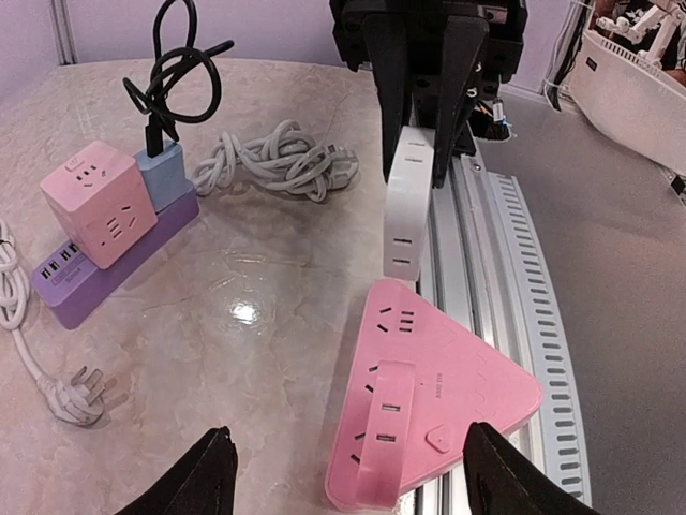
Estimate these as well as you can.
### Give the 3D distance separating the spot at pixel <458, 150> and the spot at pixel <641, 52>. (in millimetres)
~1062mm

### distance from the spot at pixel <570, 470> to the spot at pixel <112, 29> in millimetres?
~982mm

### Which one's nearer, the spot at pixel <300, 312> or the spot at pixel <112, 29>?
The spot at pixel <300, 312>

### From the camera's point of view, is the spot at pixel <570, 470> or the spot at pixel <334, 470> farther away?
The spot at pixel <570, 470>

